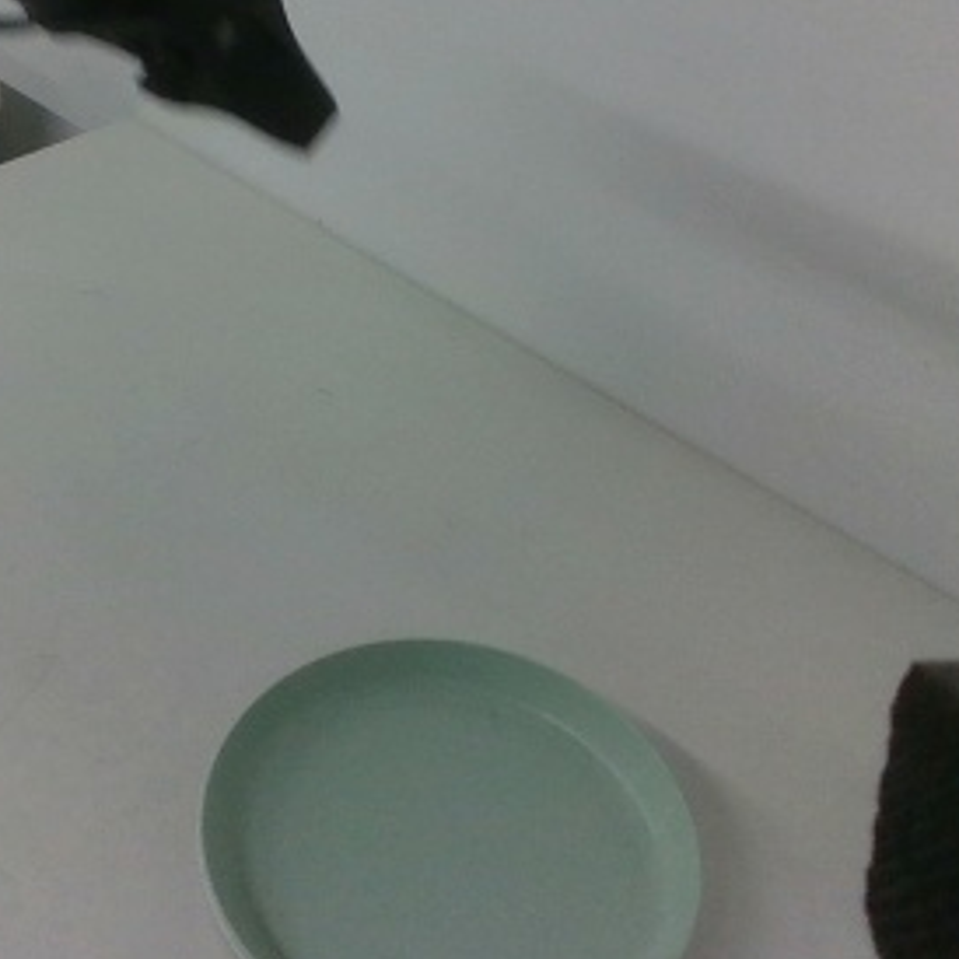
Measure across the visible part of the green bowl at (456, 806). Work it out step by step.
Real size ≈ 18.2 cm
Edges: (204, 806), (687, 806)
Size in pixels = 687 - 204 = 483 px
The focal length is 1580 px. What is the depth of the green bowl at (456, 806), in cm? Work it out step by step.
Distance = focal length × real size / size in pixels = 1580 × 18.2 / 483 = 59.5 cm
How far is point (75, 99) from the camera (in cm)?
107.2
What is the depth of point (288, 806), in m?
0.604
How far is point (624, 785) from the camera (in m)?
0.620
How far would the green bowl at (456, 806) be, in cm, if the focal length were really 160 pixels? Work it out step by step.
Distance = focal length × real size / size in pixels = 160 × 18.2 / 483 = 6.0 cm
